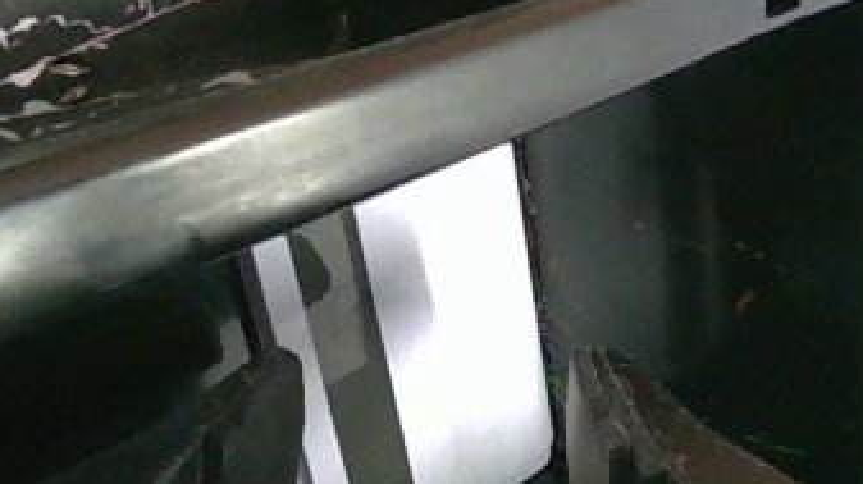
Question: whats the distance to the white credit card at <403, 306> from the gripper fingers
Give it in centimetres. Reply in plain English.
Answer: Straight-line range from the fingertips to the white credit card at <403, 306>: 2.6cm.

